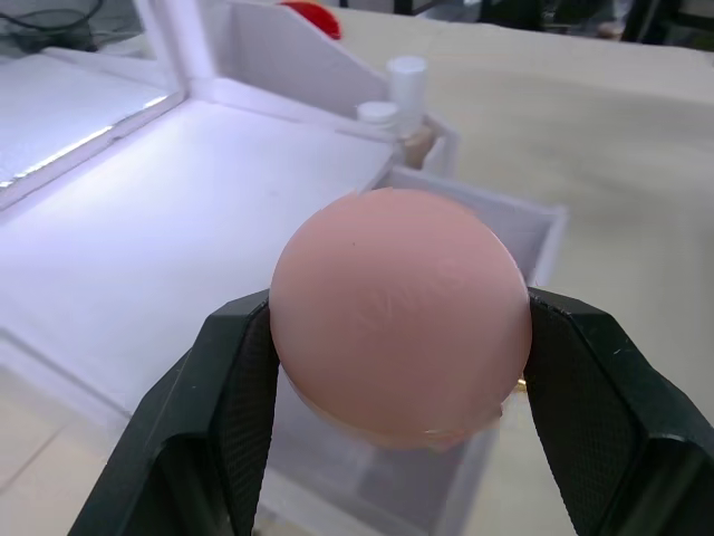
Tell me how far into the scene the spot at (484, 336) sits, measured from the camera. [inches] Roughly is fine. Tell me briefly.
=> Close to 3 in.
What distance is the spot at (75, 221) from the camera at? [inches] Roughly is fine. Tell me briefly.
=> I'd say 7 in.
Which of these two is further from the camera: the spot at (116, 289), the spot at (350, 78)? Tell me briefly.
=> The spot at (350, 78) is farther.
